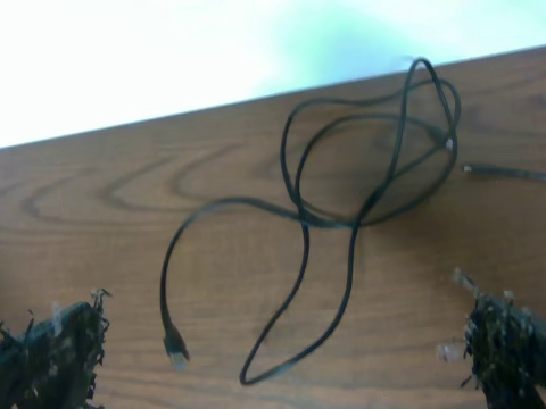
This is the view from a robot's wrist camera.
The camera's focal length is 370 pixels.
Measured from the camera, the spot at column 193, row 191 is 430 millimetres away.
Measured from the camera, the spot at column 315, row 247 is 373 millimetres away.
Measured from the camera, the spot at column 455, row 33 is 387 millimetres away.
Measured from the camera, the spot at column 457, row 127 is 392 millimetres away.
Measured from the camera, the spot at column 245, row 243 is 390 millimetres away.
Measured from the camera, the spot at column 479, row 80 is 409 millimetres away.
